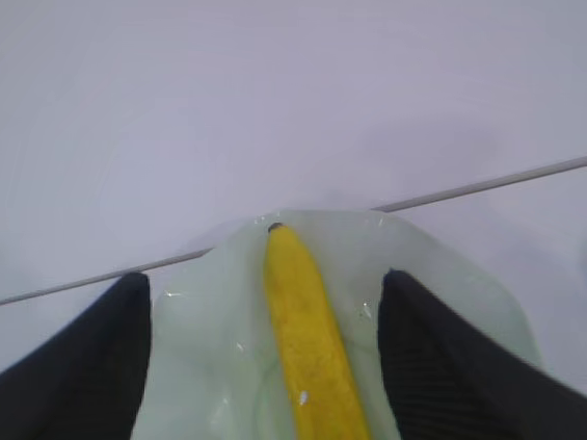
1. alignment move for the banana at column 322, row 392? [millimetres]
That's 33 mm to the right and 133 mm down.
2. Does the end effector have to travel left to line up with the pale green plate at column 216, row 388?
yes
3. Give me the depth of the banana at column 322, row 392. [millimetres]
It's 272 mm away.
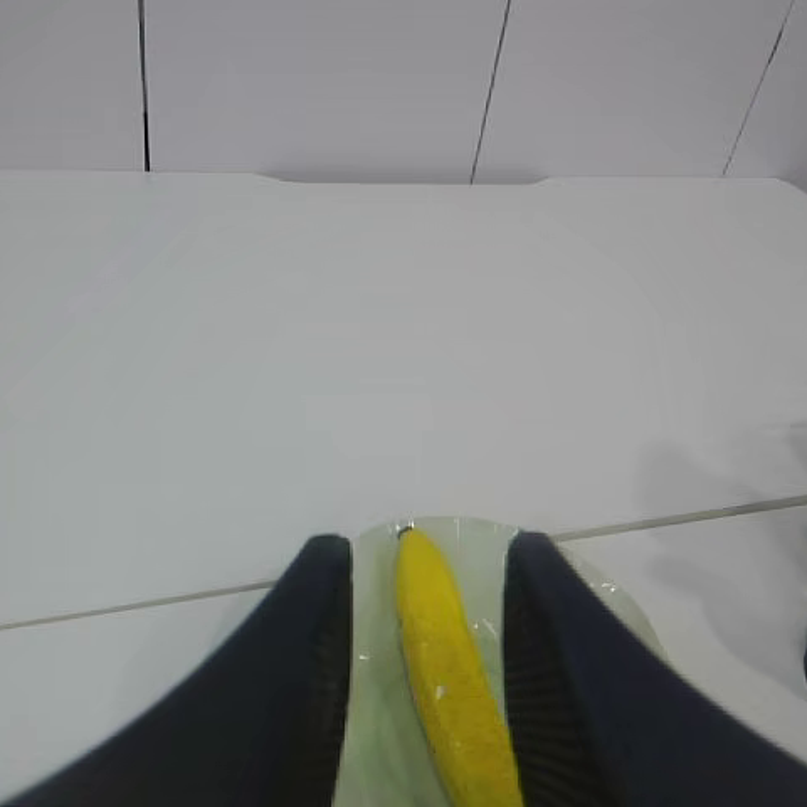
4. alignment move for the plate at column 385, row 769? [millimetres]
That's 20 mm to the left and 272 mm down.
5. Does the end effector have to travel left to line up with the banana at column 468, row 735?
no
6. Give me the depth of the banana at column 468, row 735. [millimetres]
It's 411 mm away.
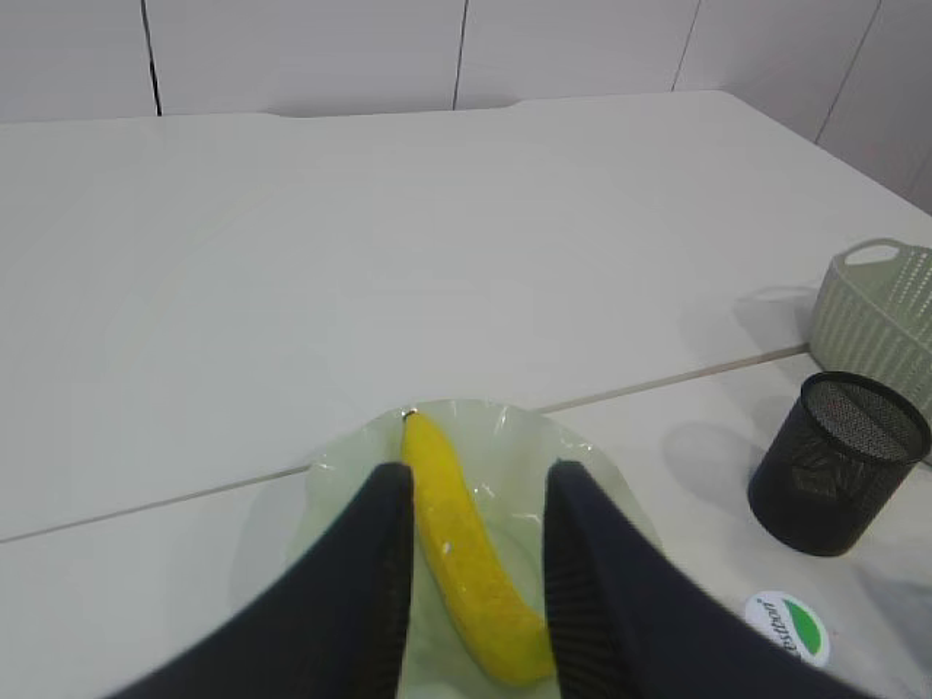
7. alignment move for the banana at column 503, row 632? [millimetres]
That's 15 mm to the right and 218 mm down.
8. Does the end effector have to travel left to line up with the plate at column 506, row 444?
no
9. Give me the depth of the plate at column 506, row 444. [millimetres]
It's 502 mm away.
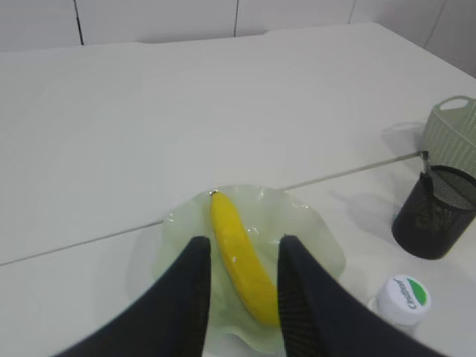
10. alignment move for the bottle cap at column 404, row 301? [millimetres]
That's 110 mm to the right and 103 mm down.
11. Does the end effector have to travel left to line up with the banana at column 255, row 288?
no
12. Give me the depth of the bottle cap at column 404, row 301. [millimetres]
It's 252 mm away.
